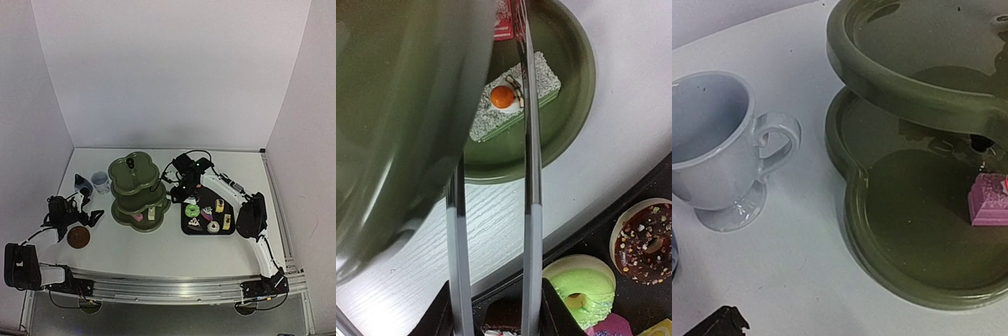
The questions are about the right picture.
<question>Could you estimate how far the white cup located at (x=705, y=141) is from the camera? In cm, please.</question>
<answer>Close to 22.9 centimetres.</answer>
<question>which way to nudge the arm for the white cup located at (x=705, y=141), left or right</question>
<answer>Left, as far as I can tell.</answer>
